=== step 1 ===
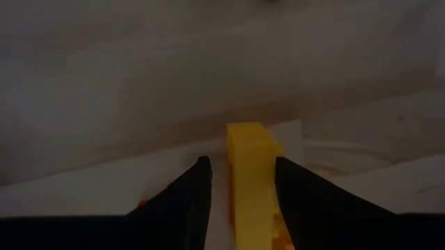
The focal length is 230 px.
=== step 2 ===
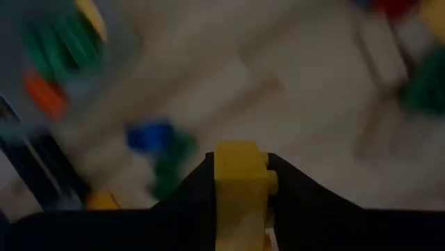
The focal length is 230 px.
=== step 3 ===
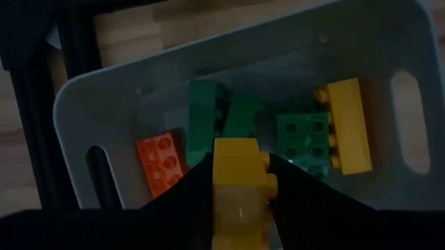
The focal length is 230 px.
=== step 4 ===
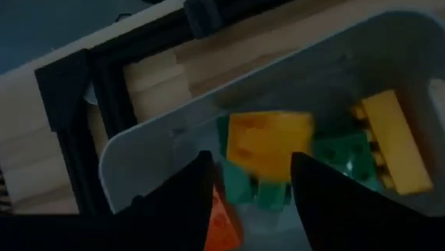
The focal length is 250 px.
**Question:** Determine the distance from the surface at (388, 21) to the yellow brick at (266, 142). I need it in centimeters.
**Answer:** Roughly 8.6 cm.

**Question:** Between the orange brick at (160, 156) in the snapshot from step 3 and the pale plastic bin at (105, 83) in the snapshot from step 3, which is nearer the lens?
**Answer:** That's the pale plastic bin.

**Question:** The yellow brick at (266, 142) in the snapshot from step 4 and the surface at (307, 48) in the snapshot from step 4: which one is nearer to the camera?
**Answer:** It looks like the surface at (307, 48) in the snapshot from step 4 is nearer.

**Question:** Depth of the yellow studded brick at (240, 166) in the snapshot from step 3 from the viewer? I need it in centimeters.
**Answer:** About 8.6 cm.

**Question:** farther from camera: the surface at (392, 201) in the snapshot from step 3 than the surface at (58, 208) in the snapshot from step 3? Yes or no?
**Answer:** no

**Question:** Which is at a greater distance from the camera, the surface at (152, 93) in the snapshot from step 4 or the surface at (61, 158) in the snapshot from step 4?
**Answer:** The surface at (61, 158) in the snapshot from step 4 sits farther back.

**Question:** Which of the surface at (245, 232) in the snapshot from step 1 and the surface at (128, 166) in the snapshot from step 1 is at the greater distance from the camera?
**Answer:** It's the surface at (128, 166) in the snapshot from step 1.

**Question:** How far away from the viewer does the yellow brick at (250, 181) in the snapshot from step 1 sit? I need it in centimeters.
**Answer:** 10.5 cm, roughly.

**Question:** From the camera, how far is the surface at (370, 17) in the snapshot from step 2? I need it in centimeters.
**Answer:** I'd say 24.1 cm.

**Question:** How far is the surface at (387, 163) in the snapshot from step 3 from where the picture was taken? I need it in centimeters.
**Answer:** The camera is 14.3 cm from the surface at (387, 163) in the snapshot from step 3.

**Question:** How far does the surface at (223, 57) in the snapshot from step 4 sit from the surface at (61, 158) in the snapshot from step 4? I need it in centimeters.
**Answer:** That's roughly 20.3 cm.

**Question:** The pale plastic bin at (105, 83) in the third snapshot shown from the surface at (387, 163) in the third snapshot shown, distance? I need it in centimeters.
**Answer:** Around 18.4 cm, point to point.

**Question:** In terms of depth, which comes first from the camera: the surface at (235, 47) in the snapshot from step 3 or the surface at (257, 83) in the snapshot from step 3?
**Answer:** The surface at (235, 47) in the snapshot from step 3.

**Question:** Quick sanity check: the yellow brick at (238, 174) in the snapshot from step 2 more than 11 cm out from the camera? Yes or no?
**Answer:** no

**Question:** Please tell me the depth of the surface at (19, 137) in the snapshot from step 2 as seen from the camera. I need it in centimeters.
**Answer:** That's 27.7 cm.

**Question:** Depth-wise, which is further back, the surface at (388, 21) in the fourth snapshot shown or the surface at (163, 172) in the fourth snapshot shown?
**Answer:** The surface at (163, 172) in the fourth snapshot shown is more distant.

